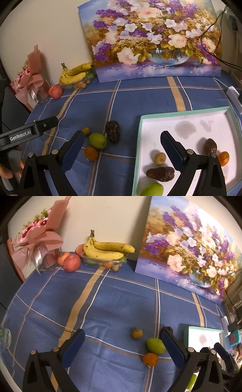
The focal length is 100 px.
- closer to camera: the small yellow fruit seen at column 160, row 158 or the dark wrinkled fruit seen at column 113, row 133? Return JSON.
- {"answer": "small yellow fruit"}
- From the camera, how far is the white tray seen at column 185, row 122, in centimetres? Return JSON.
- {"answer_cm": 19.9}
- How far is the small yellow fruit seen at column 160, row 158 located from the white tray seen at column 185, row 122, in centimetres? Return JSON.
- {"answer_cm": 11.5}
